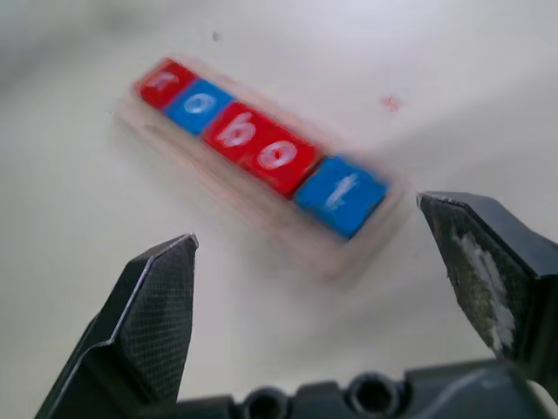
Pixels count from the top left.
In the depth comparison of the surface at (148, 69) and the tray at (262, 187), the closer one is the tray at (262, 187).
Relative to the camera, the surface at (300, 365) sits at a depth of 5.3 in.
Looking through the camera, the surface at (511, 257) is about 2.5 in away.
A straight line from the tray at (262, 187) to the surface at (453, 275) would be 4.0 in long.
Ranking the surface at (453, 275) and the surface at (250, 125) by depth, the farther comes out as the surface at (250, 125).
The camera sees the surface at (370, 337) at a depth of 5.3 in.
From where the picture was taken, the surface at (387, 154) is about 6.7 in away.
distance from the surface at (148, 69) to the surface at (370, 337) is roughly 7.9 in
